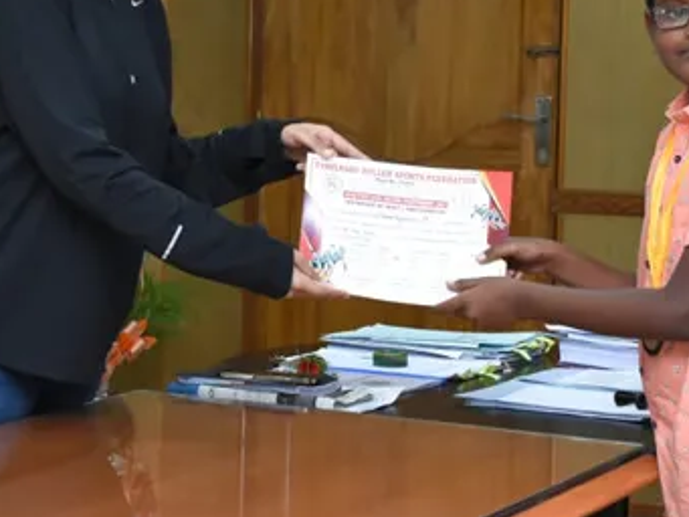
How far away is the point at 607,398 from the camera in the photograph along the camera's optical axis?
2.51m

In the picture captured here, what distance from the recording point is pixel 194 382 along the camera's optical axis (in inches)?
101

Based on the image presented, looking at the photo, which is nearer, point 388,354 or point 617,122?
point 388,354

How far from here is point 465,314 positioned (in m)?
2.14

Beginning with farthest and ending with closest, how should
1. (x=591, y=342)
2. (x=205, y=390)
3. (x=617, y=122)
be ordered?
(x=617, y=122), (x=591, y=342), (x=205, y=390)

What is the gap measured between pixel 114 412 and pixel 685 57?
0.88m

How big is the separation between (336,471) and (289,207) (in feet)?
12.1

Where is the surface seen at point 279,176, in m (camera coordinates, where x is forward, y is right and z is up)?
(2.59, -0.10, 0.13)

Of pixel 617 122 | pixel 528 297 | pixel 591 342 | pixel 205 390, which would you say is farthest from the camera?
pixel 617 122

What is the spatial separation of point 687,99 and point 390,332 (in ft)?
3.49

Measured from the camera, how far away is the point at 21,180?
2165 mm

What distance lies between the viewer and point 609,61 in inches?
196

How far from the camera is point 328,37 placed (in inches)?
217

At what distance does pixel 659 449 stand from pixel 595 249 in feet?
9.74

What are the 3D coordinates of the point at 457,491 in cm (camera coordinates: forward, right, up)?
(191, 13, -26)

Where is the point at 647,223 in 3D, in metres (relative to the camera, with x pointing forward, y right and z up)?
(2.16, 0.38, 0.05)

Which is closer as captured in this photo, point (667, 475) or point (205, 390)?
point (667, 475)

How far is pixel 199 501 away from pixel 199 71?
12.2 ft

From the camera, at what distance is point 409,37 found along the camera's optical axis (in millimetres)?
5375

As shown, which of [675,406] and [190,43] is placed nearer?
[675,406]

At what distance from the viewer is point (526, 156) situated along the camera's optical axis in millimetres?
5213

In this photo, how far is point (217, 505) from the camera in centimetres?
180

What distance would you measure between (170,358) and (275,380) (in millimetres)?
3050
